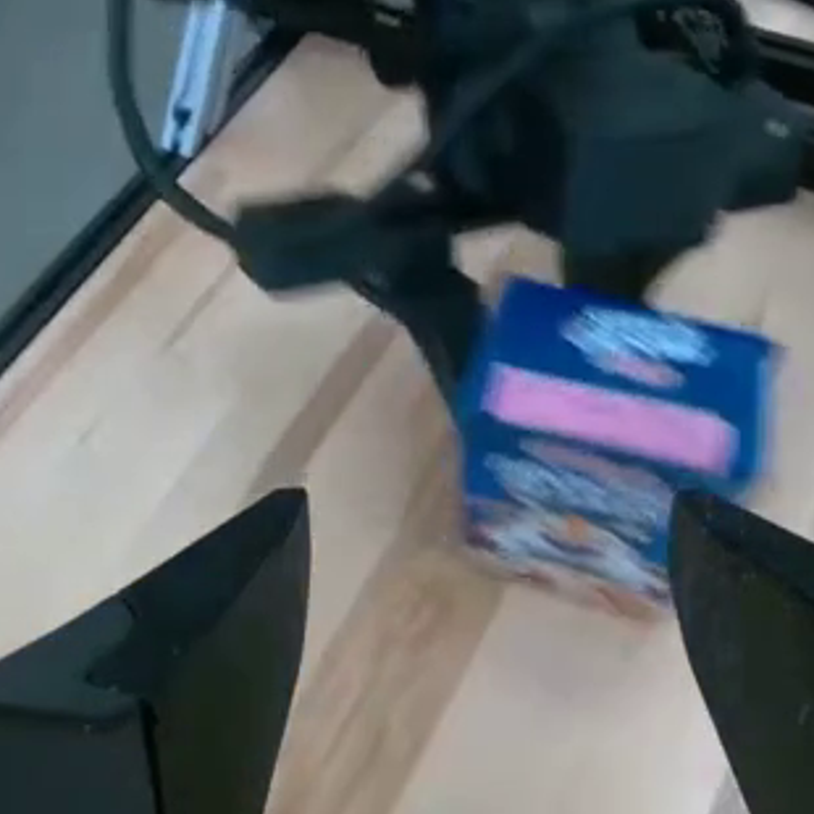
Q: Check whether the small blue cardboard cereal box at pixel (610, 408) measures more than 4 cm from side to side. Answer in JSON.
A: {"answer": true}
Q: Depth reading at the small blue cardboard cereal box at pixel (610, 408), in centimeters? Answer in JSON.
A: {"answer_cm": 21.5}
